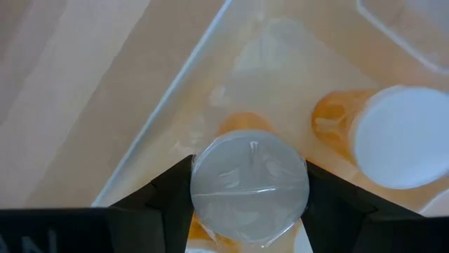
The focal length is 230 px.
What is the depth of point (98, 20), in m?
0.160
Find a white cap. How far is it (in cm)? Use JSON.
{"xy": [400, 128], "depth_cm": 9.0}
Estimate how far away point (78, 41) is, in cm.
16.4
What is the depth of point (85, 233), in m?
0.035
